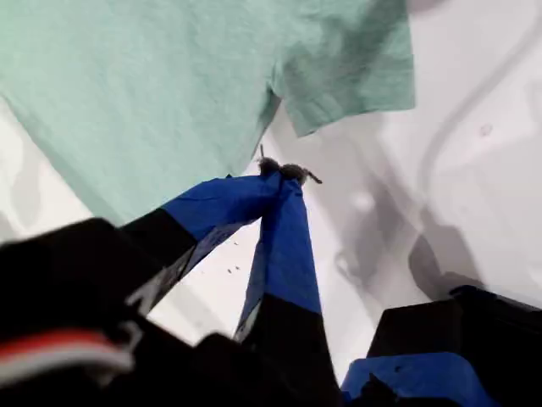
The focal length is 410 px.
Query: Is the camera closer to the spot at pixel (147,193) than to the spot at pixel (524,292)? (Y/N)
Result: N
Query: Is the spot at pixel (23,227) less than 60 cm away from where the picture was taken? (Y/N)
Result: Y
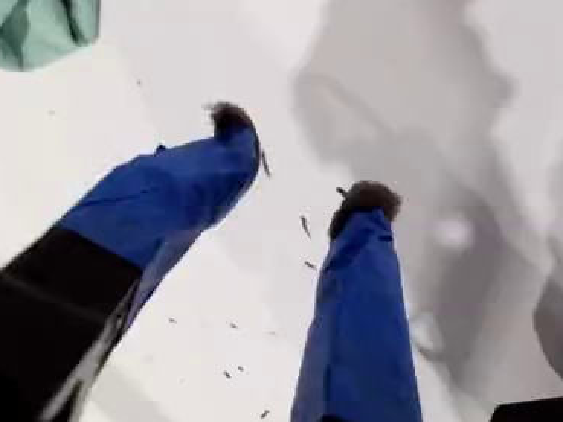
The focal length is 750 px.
Query: Is the camera closer to the spot at pixel (0,119) than to the spot at pixel (208,87)? (Y/N)
Result: N
Query: Is the spot at pixel (449,111) less than 46 cm away from where the picture was taken? (Y/N)
Result: Y
